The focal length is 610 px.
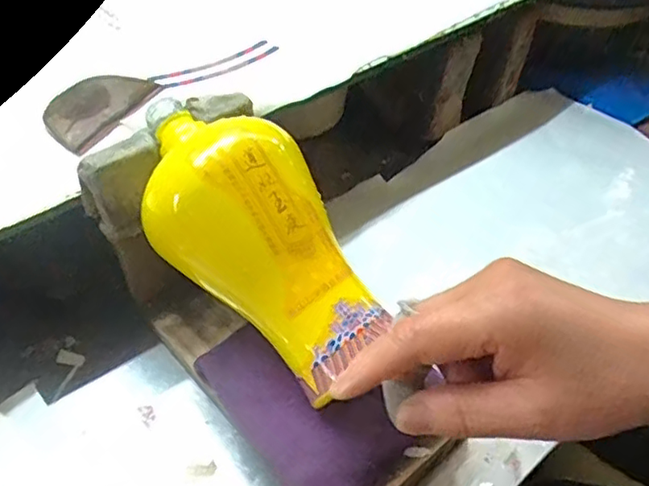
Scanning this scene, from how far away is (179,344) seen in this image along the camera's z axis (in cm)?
44.5

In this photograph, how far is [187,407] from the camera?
1.397ft

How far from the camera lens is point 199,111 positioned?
396 millimetres

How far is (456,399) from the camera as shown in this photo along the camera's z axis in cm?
25.2

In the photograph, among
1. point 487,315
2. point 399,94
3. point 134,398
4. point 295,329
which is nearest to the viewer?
point 487,315

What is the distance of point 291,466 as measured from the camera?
1.141 ft

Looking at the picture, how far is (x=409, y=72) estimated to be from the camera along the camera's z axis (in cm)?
57.1

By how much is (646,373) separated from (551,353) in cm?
3.9

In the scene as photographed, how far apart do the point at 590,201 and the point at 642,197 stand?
0.053m

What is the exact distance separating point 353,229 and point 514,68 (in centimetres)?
24.0

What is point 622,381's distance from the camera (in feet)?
0.773

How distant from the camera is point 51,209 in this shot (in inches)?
14.85

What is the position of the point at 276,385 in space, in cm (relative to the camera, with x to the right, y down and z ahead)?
(-3.0, 8.8, 37.4)

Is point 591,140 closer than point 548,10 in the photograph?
Yes

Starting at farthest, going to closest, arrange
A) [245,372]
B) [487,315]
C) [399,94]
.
[399,94] > [245,372] > [487,315]

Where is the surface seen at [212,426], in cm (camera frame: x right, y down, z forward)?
(-7.7, 12.7, 41.7)

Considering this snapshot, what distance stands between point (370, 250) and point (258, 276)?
0.283 metres

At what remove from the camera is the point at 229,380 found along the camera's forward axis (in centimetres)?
38.9

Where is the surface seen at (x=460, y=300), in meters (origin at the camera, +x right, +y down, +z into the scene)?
(0.056, 0.024, 0.250)

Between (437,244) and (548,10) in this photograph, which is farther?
(548,10)

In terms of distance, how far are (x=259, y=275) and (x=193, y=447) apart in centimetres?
14.9

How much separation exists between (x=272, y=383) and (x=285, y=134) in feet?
0.502
